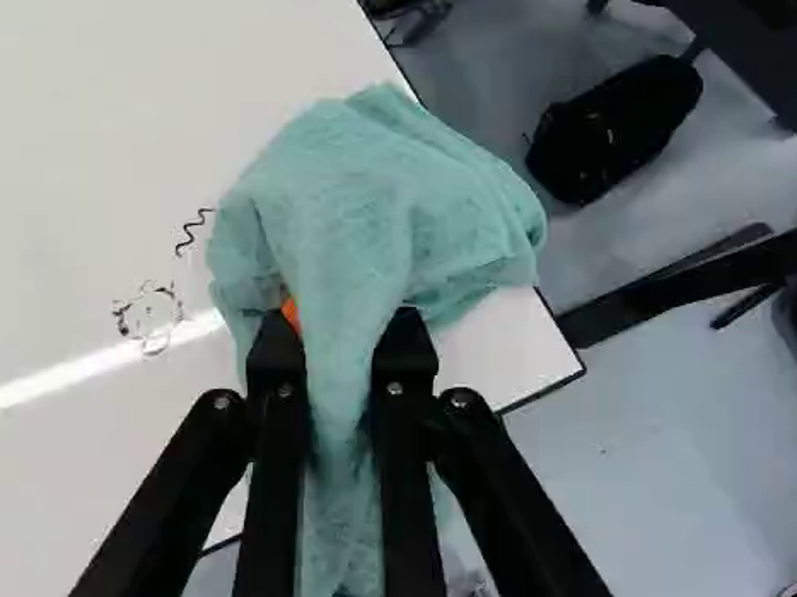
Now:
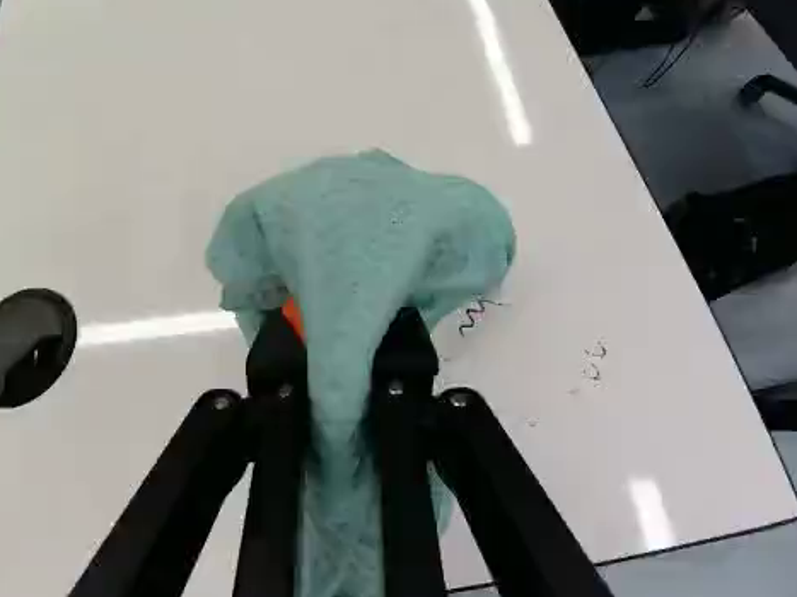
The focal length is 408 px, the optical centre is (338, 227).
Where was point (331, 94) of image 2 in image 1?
[26, 16]
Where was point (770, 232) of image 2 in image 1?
[624, 122]
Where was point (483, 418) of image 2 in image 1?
on the gripper
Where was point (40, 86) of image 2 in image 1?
out of view
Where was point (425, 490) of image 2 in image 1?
on the gripper
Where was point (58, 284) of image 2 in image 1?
out of view
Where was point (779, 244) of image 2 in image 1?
[635, 132]
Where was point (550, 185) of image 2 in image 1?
[282, 67]
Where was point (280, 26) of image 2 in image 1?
out of view
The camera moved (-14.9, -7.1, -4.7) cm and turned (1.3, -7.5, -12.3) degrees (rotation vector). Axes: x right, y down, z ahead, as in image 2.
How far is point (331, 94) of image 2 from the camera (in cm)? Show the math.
Same point in image 1: (26, 16)
Lens distortion: small
Without the rotation = (26, 16) rotated by (-1.3, 7.5, 12.3) degrees = (151, -7)
Disparity in x = 151 − 331 = -180 px
Pixels from centre = 151 − 338 = -187 px
Depth = (focal length × move right − pixels from centre × move ahead) ÷ disparity = (408 × (-14.9) − (-187) × (-4.7)) ÷ (-180) = (-6079.2 − 878.9) ÷ (-180) = -6958.1 ÷ (-180) = 38.7 cm
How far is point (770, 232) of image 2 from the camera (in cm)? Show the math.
Same point in image 1: (624, 122)
Lens distortion: too large to triangulate
Estimated depth ≈ 83.7 cm
